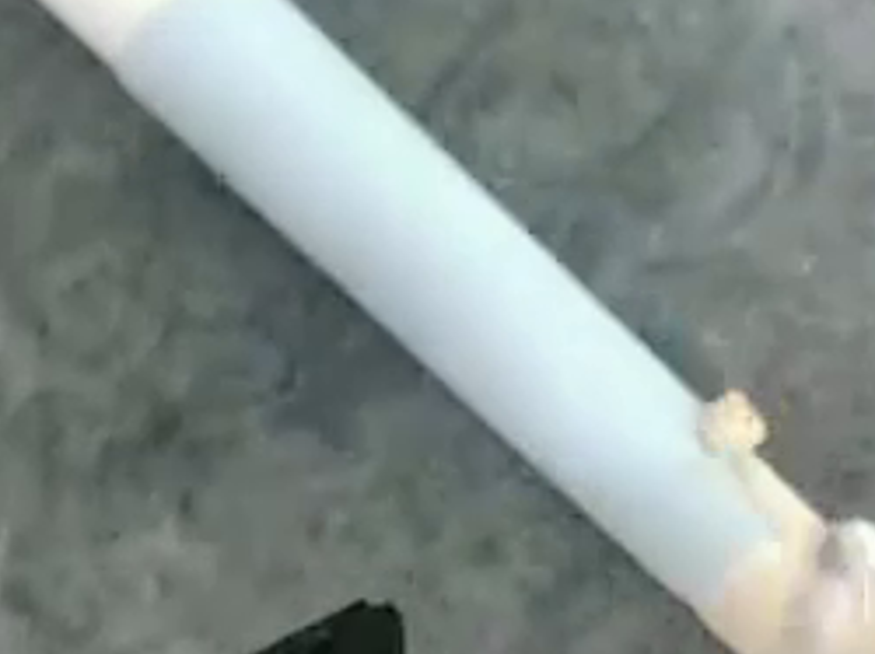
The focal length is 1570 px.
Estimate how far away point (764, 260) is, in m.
0.12
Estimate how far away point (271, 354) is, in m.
0.12
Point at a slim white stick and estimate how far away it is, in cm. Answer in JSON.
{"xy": [201, 36], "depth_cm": 10.8}
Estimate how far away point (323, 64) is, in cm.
11.1
